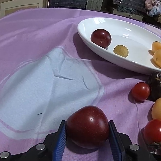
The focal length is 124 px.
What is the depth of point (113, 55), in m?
0.17
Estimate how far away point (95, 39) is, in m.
0.21
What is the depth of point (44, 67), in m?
0.17
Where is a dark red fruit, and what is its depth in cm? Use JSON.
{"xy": [87, 126], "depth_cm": 9.6}
